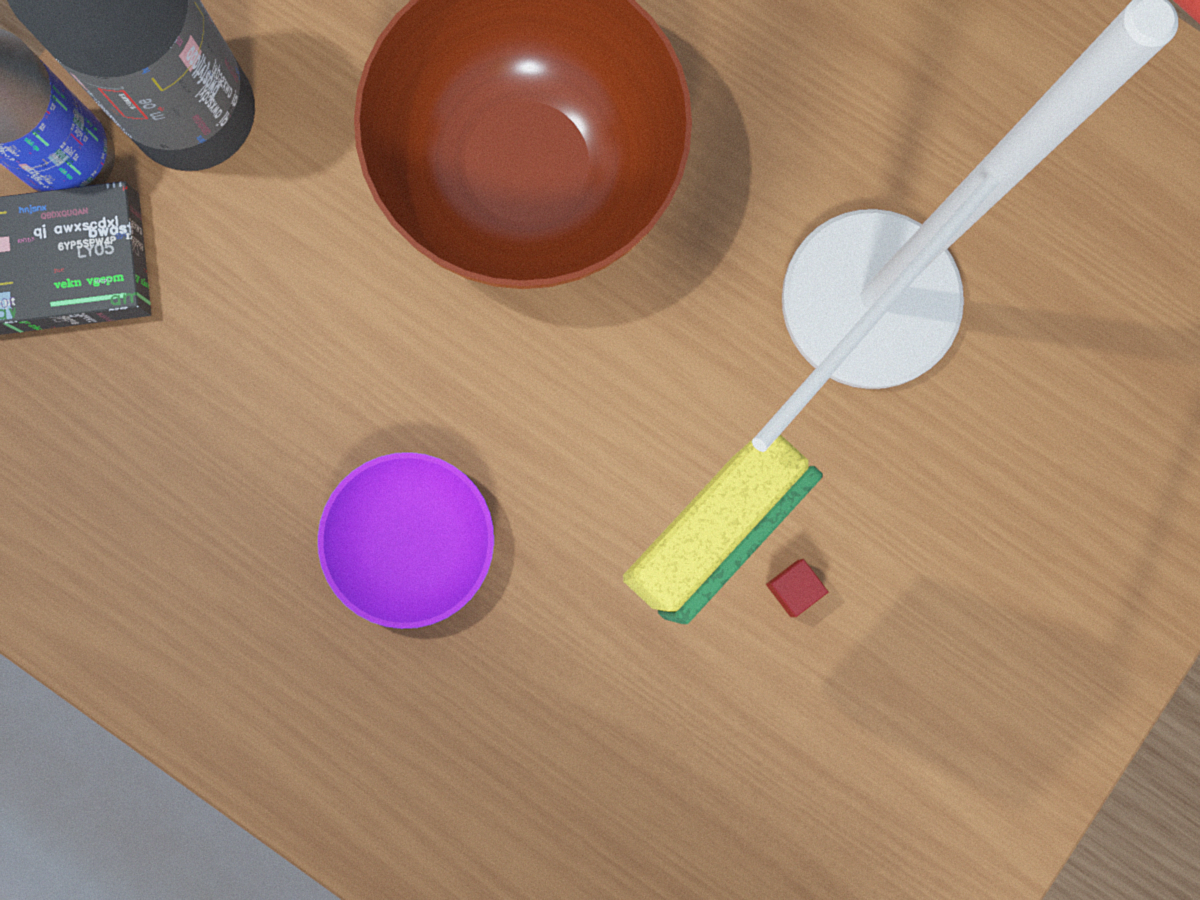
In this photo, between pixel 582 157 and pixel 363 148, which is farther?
pixel 582 157

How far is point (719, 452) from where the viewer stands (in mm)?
825

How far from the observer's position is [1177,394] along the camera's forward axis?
835 millimetres

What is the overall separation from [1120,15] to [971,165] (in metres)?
0.414

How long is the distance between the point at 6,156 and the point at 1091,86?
55.1 cm

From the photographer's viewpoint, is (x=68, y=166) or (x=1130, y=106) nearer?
(x=68, y=166)

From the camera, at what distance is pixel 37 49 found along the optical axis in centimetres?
180.5

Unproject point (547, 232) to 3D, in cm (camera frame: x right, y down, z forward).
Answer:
(-3.1, -12.7, 83.0)

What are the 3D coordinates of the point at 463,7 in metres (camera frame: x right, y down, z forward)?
(-0.077, -0.248, 0.799)

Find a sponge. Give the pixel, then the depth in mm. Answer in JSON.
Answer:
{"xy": [721, 529], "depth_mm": 504}

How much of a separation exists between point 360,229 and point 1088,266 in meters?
0.430

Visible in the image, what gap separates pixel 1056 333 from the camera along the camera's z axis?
0.837m

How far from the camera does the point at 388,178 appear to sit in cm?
79.5

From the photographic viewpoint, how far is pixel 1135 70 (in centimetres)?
45.4

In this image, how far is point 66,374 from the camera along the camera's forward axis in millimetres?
821

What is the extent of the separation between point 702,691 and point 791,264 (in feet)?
0.824

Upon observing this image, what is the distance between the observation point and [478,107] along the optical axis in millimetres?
838

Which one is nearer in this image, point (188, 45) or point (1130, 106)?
point (188, 45)
